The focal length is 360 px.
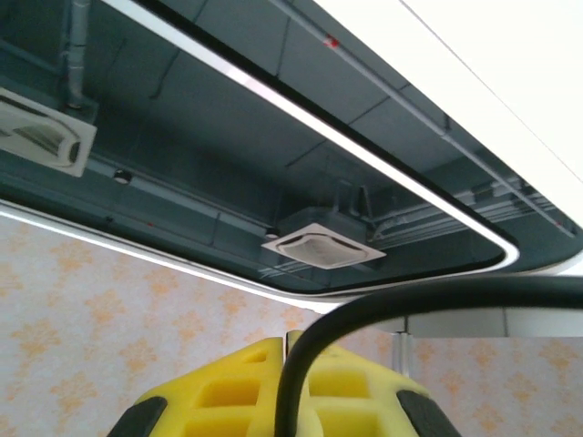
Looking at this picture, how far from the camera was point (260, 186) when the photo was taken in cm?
377.6

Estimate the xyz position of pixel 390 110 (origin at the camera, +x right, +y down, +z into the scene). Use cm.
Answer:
(73.8, -77.8, 255.5)

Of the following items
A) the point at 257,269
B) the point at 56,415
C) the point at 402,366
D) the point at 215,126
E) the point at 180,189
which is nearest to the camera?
the point at 56,415

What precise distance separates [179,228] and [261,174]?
1006 millimetres

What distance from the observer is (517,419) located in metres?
0.669

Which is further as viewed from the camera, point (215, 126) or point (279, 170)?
point (279, 170)

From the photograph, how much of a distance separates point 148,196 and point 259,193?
3.614ft

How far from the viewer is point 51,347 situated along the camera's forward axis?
1.660 ft

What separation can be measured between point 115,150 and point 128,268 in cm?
281.1

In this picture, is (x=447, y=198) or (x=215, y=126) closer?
(x=447, y=198)

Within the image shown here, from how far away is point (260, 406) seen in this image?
0.061m

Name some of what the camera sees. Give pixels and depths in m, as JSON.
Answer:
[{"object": "dark ceiling", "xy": [182, 164], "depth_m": 3.365}]

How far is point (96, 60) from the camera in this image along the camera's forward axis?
2567mm

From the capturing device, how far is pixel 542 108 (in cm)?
153.6

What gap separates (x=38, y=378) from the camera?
1.608ft

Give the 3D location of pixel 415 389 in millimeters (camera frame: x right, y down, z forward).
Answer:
(23, 31, 64)

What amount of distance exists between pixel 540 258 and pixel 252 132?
2612 mm

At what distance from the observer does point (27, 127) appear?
231.5 centimetres
